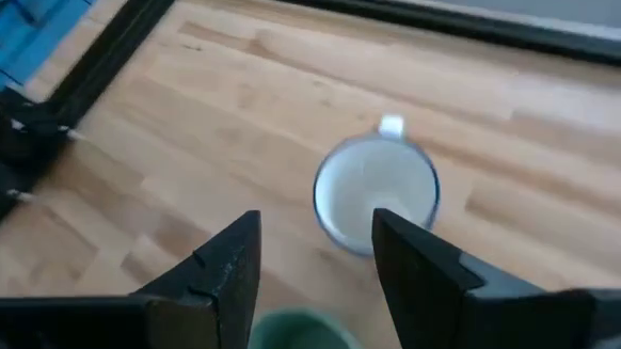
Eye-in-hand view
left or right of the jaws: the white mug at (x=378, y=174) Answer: right
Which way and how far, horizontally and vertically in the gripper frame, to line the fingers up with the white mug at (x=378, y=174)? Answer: 0.055 m right and 0.038 m down
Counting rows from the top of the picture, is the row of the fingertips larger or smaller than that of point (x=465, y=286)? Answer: smaller
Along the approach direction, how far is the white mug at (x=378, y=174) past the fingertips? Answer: 0.134 m
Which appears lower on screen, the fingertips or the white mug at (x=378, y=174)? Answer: the fingertips
